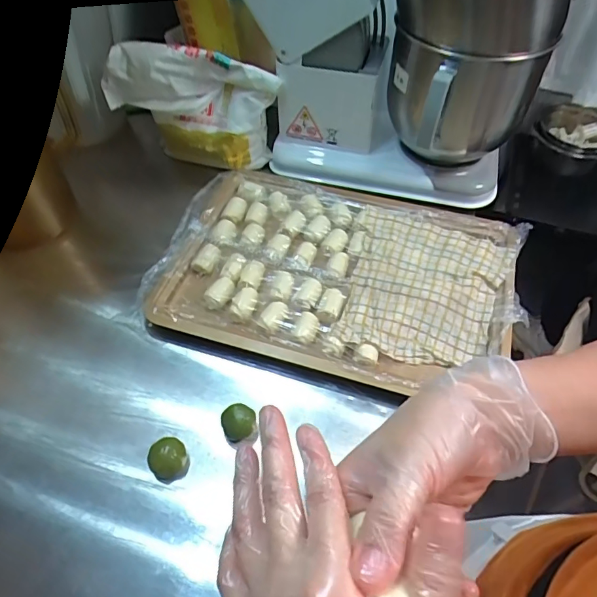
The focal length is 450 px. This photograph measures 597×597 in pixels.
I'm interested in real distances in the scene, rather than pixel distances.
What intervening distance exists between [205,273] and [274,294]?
0.397 feet

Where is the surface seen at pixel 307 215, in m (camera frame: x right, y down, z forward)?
(0.015, -0.138, 0.750)

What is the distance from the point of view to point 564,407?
251mm

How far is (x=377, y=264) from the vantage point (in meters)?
0.662

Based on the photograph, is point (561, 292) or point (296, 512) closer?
point (296, 512)

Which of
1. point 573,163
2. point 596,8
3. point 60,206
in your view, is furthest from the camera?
point 573,163

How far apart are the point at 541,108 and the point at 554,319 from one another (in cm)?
71.0

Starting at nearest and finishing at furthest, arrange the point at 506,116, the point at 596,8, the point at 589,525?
the point at 589,525, the point at 506,116, the point at 596,8

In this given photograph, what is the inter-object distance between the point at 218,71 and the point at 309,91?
17.5 cm

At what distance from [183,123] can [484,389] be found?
0.765 m

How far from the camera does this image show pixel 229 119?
79.0 centimetres

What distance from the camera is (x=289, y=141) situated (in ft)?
2.765

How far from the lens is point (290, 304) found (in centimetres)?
63.1

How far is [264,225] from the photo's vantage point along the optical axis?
742mm

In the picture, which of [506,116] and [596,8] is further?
[596,8]

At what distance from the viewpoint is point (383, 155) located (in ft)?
2.624

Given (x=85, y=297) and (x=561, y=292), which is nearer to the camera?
(x=85, y=297)

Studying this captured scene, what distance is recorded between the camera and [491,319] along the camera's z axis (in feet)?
2.034

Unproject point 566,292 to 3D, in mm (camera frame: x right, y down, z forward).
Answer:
(846, -20, 1432)

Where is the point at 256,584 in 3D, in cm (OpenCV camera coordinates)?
(-1.8, 12.1, 19.2)

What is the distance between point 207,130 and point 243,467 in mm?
711

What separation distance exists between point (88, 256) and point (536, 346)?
4.454 ft

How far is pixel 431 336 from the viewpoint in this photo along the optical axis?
607mm
